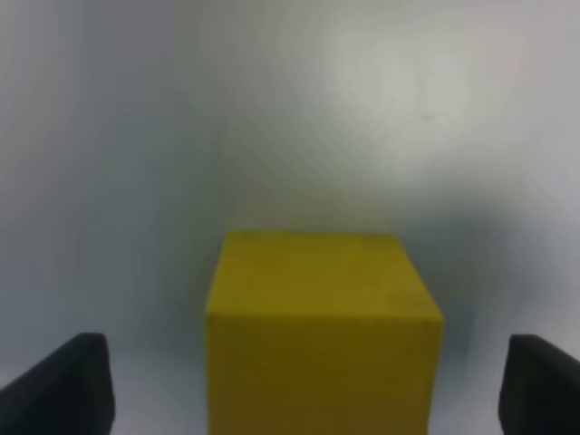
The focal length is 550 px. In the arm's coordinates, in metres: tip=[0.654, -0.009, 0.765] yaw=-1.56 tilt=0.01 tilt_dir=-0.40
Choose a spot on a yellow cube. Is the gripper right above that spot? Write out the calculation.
Yellow cube: at (322, 331)
Going straight down, the gripper lands at: (309, 354)
Gap right in the image ≈ 0.001 m
Gap up in the image ≈ 0.021 m
Image right, in the arm's axes = (cos(yaw), sin(yaw)) = (cos(-1.56), sin(-1.56)) = (0.011, -1.000)
Image up, in the arm's axes = (-sin(yaw), cos(yaw)) = (1.000, 0.011)
Move = gap right · image right + gap up · image up = 0.001 · (0.011, -1.000) + 0.021 · (1.000, 0.011) = (0.021, -0.001) m
Goal = tip + move = (0.654, -0.009) + (0.021, -0.001) = (0.675, -0.010) m
Distance to move = √(0.021² + (-0.001)²) = 0.021 m
Lined up (within 0.02 m)? 0.021 ≥ 0.02, so no
